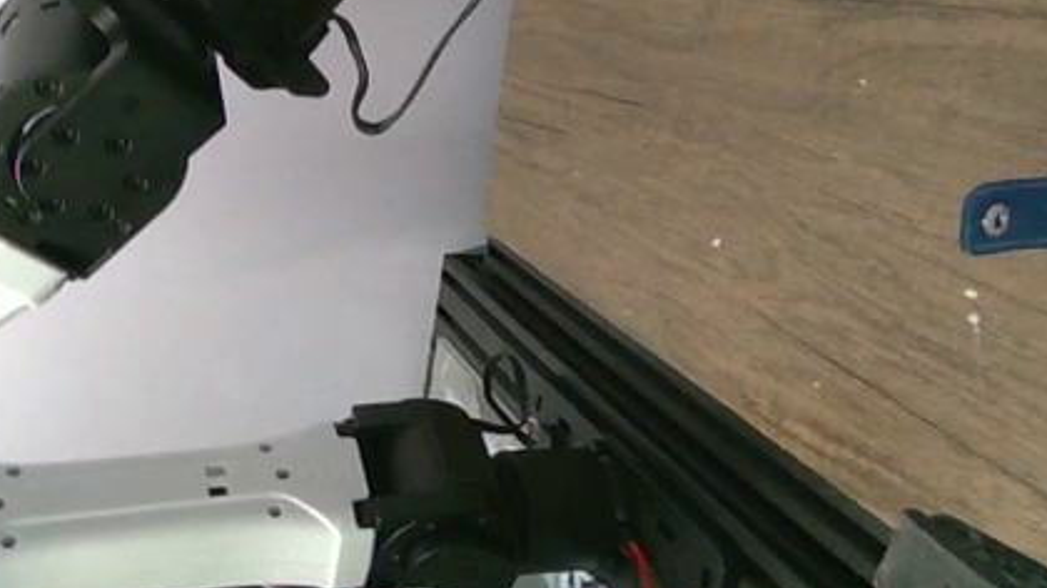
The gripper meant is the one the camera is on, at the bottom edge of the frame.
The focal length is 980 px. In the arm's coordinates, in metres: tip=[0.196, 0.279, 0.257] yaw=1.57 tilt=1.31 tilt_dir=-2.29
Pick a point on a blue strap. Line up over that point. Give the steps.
Blue strap: pixel (1035, 213)
Where the gripper would land: right of the image
Offset right in the image ~ -0.100 m
Offset up in the image ~ 0.080 m
Image right, in the arm's axes = (cos(yaw), sin(yaw)) = (cos(1.57), sin(1.57)) = (0.001, 1.000)
Image up, in the arm's axes = (-sin(yaw), cos(yaw)) = (-1.000, 0.001)
Move = offset right * image right + offset up * image up = -0.100 * (0.001, 1.000) + 0.080 * (-1.000, 0.001) = (-0.080, -0.100) m
New position = tip + move = (0.196, 0.279) + (-0.080, -0.100) = (0.116, 0.179) m
Distance to move = sqrt((-0.080)**2 + (-0.100)**2) = 0.128 m
Already lined up (within 0.02 m)? 0.128 >= 0.02, so no
